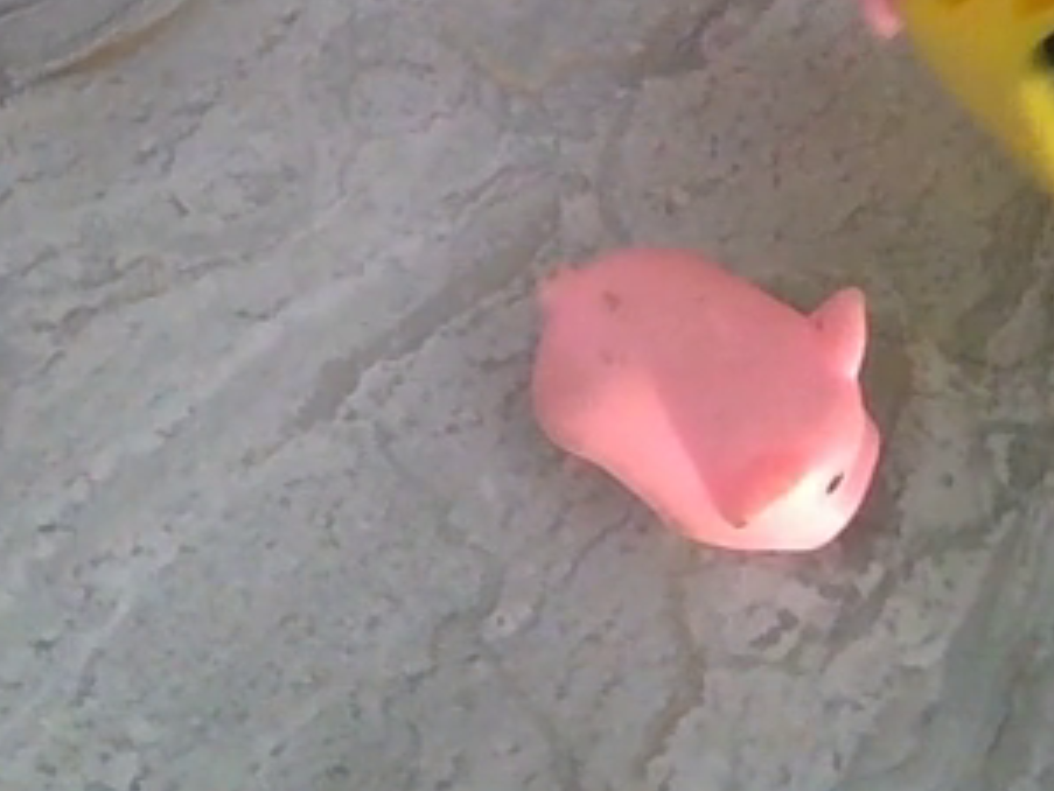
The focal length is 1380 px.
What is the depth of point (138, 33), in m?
0.192
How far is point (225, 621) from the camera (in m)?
0.169
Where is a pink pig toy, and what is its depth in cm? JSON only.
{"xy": [695, 386], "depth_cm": 16.2}
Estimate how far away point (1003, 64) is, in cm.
14.6
